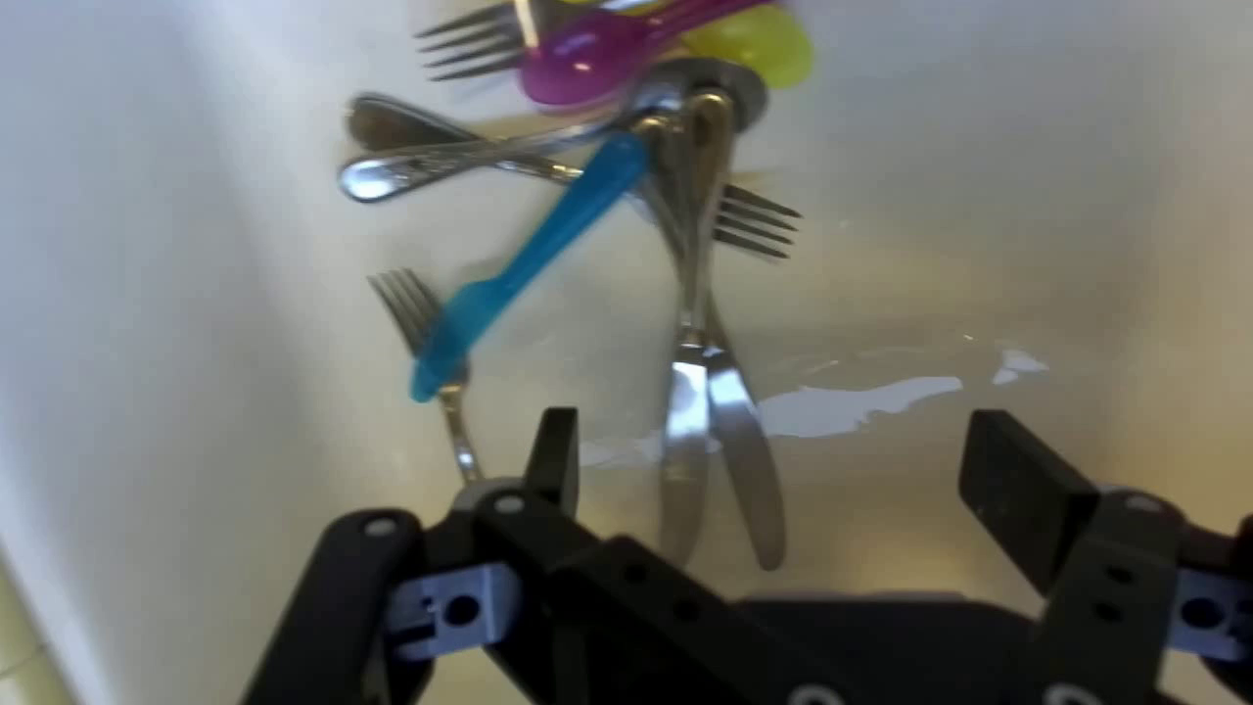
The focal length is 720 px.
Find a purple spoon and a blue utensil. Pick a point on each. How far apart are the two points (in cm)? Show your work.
Purple spoon: at (584, 62), depth ≈ 30.5 cm
Blue utensil: at (615, 169), depth ≈ 32.2 cm
Difference in the image plane ≈ 4.3 cm
Depth difference = 32.2 - 30.5 = 1.7 cm
Total distance = sqrt(difference in the image plane^2 + depth difference^2) = sqrt(4.3^2 + 1.7^2) = 4.6 cm
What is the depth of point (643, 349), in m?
0.36
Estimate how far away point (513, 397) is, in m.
0.37
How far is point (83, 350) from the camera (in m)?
0.26
